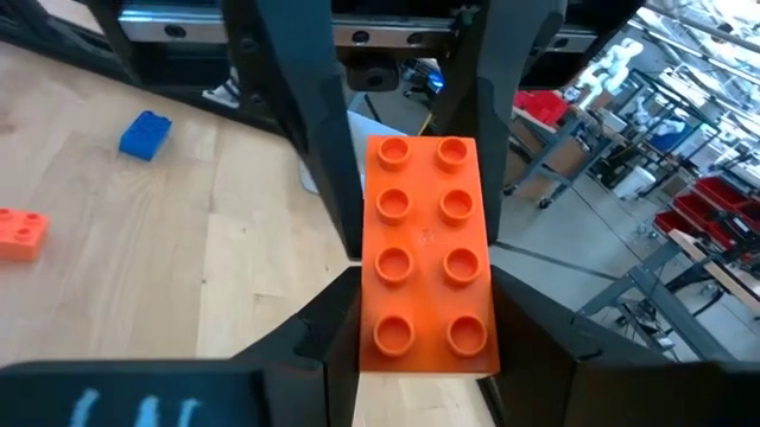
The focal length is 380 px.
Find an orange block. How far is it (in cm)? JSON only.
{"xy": [429, 326], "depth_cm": 8.8}
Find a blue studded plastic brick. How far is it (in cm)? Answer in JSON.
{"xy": [144, 138], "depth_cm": 41.1}
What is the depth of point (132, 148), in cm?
40.2
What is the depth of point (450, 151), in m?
0.111
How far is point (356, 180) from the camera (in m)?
0.108
